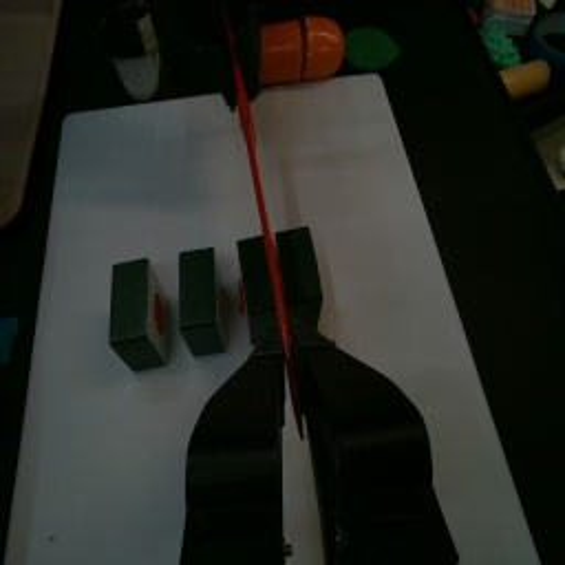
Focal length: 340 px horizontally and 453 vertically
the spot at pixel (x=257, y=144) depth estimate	0.267 metres
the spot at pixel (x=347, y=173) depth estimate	0.257 metres
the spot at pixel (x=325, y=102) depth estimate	0.284 metres
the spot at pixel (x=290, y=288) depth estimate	0.182 metres
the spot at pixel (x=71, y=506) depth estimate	0.176 metres
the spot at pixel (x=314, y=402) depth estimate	0.100 metres
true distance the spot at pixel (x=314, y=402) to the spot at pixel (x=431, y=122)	0.246 metres
